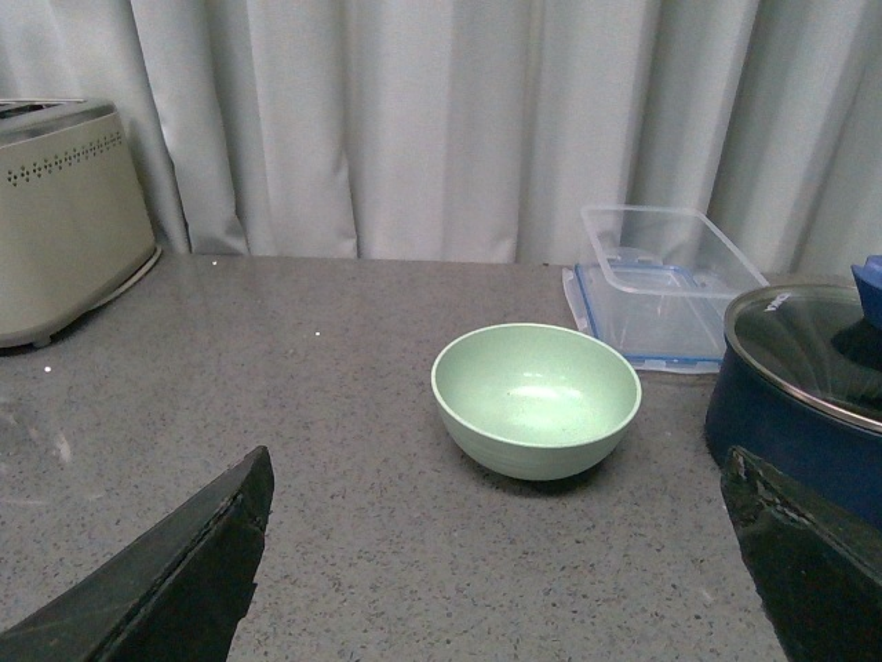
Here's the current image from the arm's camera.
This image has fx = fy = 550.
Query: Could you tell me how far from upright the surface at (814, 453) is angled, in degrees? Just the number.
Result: 4
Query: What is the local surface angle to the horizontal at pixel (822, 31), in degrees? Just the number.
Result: 84
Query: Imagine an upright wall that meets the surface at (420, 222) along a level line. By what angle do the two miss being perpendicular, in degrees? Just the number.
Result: 87
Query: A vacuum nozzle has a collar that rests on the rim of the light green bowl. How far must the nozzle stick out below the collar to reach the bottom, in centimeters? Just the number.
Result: 5.3
